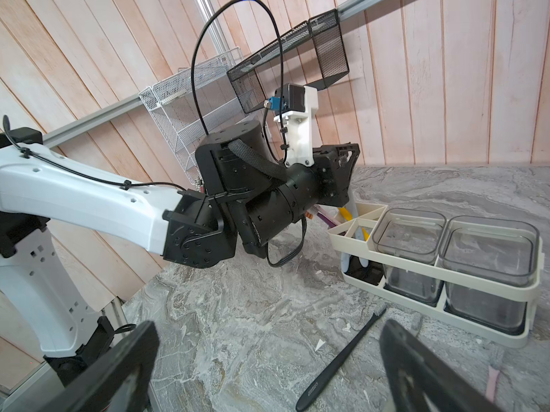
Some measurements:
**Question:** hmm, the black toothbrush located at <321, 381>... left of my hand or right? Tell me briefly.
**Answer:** Relative to the gripper, the black toothbrush located at <321, 381> is on the right.

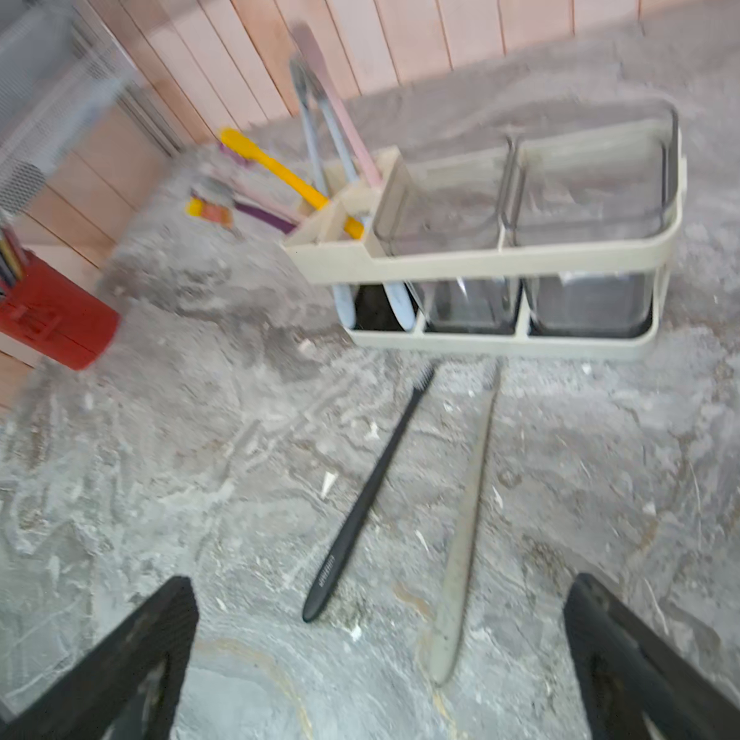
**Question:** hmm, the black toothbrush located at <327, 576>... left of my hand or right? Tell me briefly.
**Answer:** Relative to the gripper, the black toothbrush located at <327, 576> is on the left.

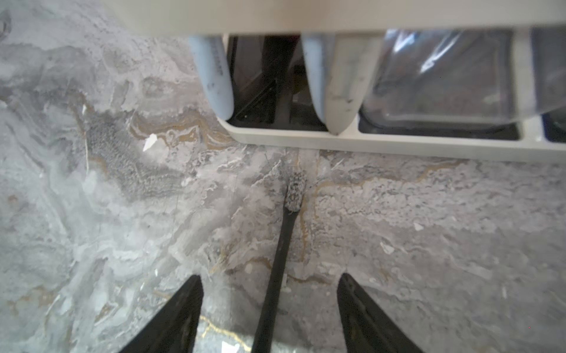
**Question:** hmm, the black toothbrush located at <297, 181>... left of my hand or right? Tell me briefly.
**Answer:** Relative to the gripper, the black toothbrush located at <297, 181> is on the right.

